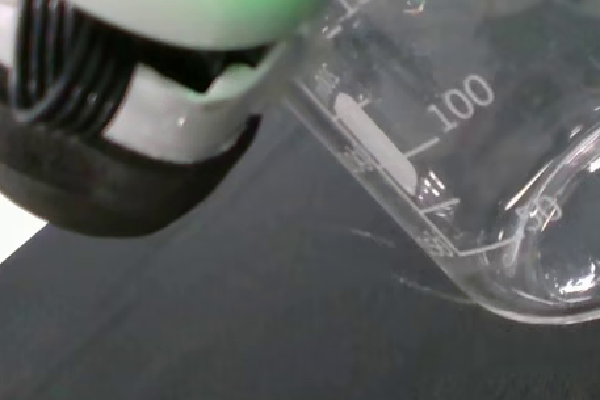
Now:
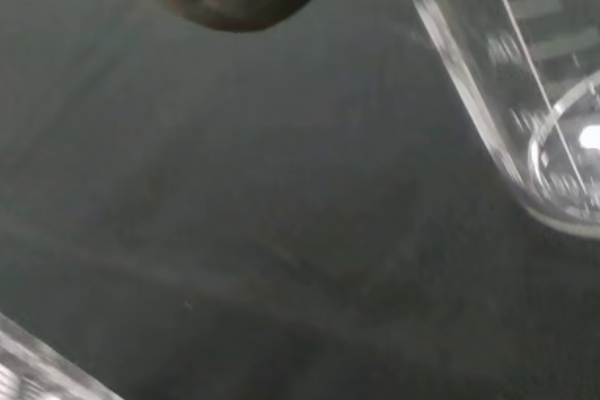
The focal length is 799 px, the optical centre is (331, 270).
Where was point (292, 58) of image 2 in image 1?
[289, 291]
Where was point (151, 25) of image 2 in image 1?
[167, 267]
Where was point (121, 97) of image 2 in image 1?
[133, 330]
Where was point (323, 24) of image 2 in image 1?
[318, 262]
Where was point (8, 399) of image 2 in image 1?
out of view
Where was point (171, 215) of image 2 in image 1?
out of view
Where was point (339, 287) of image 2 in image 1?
out of view
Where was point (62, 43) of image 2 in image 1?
[86, 285]
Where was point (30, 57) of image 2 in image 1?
[56, 297]
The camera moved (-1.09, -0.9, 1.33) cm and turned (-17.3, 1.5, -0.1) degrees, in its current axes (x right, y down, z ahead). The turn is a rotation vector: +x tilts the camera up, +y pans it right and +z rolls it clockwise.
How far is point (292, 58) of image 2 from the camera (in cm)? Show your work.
In image 1: (289, 291)
Lens distortion: small
Without the rotation = (289, 291) rotated by (17.3, -1.5, 0.1) degrees = (266, 44)
Disparity in x = 266 - 292 = -26 px
Pixels from centre = 266 - 331 = -65 px
Depth = (focal length × move right - pixels from centre × move ahead) / disparity = (799 × (-1.09) - (-65) × 1.33) / (-26) = (-870.91 - (-86.45)) / (-26) = -784.46 / (-26) = 30.2 cm
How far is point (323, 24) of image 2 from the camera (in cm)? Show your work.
In image 1: (318, 262)
Lens distortion: small
Without the rotation = (318, 262) rotated by (17.3, -1.5, 0.1) degrees = (296, 12)
Disparity in x = 296 - 323 = -27 px
Pixels from centre = 296 - 331 = -35 px
Depth = (focal length × move right - pixels from centre × move ahead) / disparity = (799 × (-1.09) - (-35) × 1.33) / (-27) = (-870.91 - (-46.55)) / (-27) = -824.36 / (-27) = 30.5 cm
